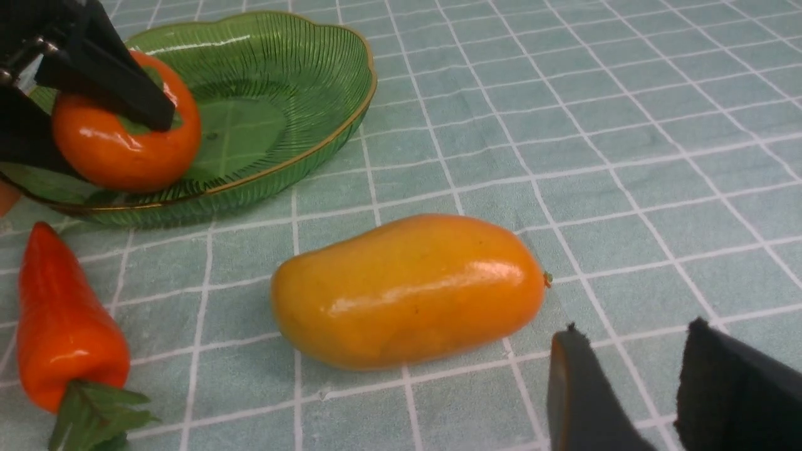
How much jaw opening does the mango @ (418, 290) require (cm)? 6.2 cm
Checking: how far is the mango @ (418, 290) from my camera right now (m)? 0.226 m
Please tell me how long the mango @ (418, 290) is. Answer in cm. 11.2 cm
